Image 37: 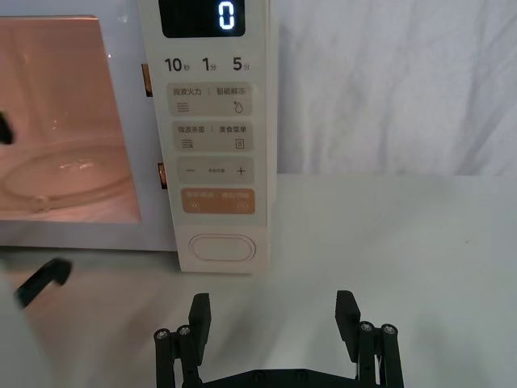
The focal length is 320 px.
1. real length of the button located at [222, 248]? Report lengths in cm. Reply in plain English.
It's 5.7 centimetres long.
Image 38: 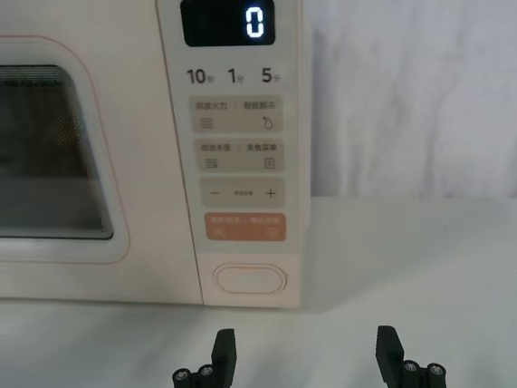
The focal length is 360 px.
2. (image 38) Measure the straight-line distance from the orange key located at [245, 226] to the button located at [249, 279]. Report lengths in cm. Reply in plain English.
I get 4.7 centimetres.
